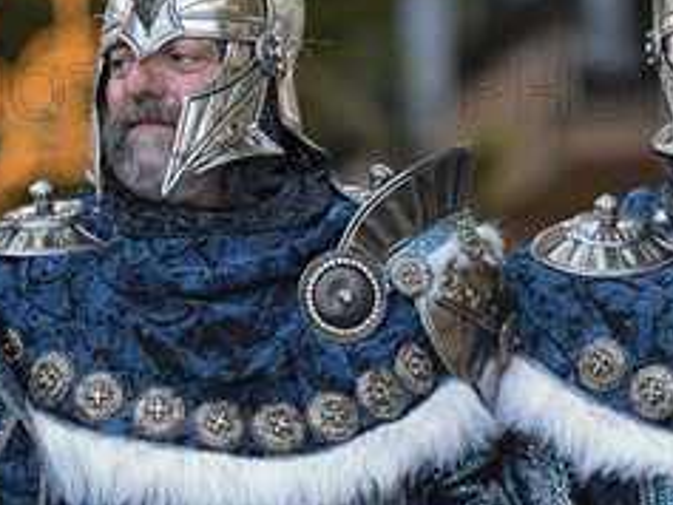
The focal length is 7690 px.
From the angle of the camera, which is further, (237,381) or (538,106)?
(538,106)

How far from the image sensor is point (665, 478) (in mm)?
14908

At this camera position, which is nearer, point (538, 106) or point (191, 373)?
point (191, 373)

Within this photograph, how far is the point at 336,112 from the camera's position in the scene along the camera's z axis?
127 ft

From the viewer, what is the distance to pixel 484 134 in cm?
4695

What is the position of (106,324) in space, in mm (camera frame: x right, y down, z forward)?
(-451, 142, 15067)

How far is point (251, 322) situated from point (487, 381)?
495mm

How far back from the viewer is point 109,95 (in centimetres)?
1525

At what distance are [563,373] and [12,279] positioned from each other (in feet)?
3.63

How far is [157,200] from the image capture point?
15.2 meters

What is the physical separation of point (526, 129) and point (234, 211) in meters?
43.0

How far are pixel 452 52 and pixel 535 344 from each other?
50.9 m

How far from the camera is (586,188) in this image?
5751 cm

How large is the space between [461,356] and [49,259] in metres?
0.85

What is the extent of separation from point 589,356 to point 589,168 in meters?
40.9

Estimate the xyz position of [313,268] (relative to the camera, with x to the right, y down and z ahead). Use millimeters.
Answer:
(-45, 31, 15103)

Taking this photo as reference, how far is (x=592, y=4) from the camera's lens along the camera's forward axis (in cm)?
5650

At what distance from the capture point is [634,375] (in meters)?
15.0

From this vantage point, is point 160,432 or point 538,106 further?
point 538,106

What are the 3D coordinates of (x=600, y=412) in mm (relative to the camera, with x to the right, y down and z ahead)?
(515, 313, 15004)

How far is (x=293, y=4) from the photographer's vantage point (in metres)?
15.4
